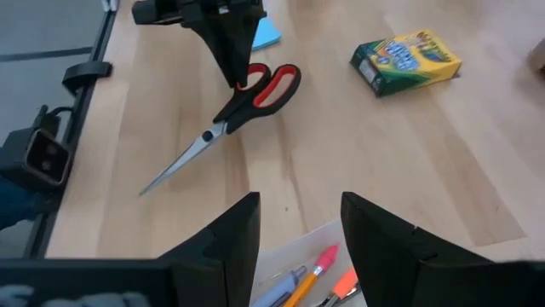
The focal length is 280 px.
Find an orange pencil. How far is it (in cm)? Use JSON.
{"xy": [326, 259], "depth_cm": 22.3}
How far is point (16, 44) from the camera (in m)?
1.755
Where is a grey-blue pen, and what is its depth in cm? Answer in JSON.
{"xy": [286, 286], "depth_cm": 21.3}
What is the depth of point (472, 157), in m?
0.282
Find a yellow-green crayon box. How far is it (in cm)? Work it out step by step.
Pixel: (404, 62)
Edges: (359, 73), (448, 51)
Span in pixels = sqrt((448 - 359)^2 + (73 - 51)^2) = 92 px
Actual span: about 10.7 cm
Depth = focal length * actual span / span in pixels = 280 * 10.7 / 92 = 32.6 cm
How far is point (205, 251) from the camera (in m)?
0.061
